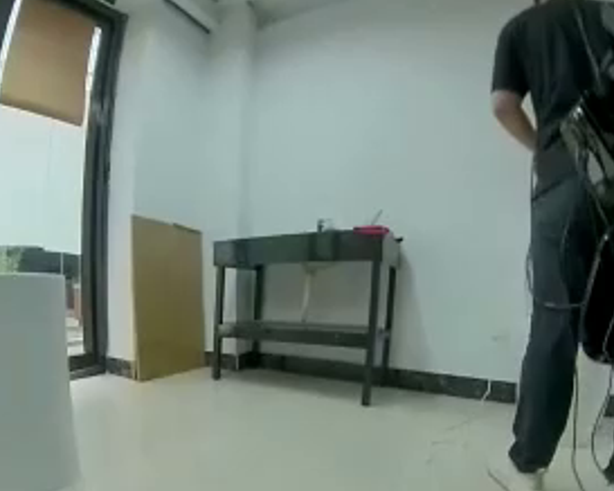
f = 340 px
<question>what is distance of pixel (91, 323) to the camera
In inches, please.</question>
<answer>74.5</answer>
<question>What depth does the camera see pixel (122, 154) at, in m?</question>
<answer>2.059</answer>
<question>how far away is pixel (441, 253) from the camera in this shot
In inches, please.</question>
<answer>76.8</answer>
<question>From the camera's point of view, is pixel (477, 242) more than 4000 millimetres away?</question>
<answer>No</answer>
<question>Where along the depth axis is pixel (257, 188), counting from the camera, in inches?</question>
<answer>98.9</answer>
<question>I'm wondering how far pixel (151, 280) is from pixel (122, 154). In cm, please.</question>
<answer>84.2</answer>
